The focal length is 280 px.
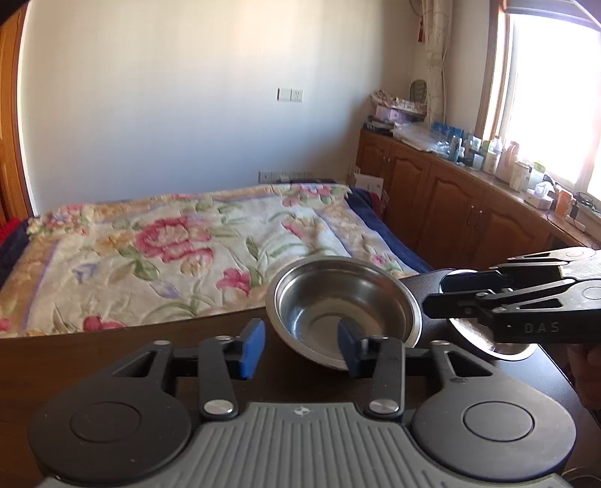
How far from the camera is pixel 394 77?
1735 mm

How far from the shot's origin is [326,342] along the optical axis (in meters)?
0.233

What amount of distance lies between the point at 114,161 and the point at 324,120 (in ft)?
4.780

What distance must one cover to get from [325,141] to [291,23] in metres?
0.911

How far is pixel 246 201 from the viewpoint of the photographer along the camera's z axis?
108.2cm

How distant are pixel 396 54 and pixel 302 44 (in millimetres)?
755

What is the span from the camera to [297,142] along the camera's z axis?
1831mm

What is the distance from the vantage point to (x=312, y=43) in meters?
1.434

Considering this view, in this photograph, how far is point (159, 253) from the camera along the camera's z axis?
2.441 ft

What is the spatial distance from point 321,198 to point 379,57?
1.404 m

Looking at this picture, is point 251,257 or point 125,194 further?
point 125,194

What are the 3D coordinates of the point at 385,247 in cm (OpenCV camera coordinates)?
(27.7, -4.4, 92.2)

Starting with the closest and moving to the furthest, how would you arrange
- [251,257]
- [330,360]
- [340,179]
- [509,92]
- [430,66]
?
[330,360] < [251,257] < [509,92] < [430,66] < [340,179]

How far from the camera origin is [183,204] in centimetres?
101.1

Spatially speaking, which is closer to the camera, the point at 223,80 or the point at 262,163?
the point at 223,80

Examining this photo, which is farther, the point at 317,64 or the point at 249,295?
the point at 317,64

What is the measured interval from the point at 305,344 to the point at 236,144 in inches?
68.45

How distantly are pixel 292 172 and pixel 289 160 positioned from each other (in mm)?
97

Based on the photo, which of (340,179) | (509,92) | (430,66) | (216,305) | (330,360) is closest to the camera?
(330,360)

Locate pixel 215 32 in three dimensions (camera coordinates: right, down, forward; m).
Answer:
(-0.530, -1.371, 1.200)

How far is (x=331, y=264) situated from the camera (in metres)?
0.259

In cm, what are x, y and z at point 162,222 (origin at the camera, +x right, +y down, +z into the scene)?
(-50.0, -13.7, 89.2)

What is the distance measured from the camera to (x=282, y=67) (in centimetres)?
147.8
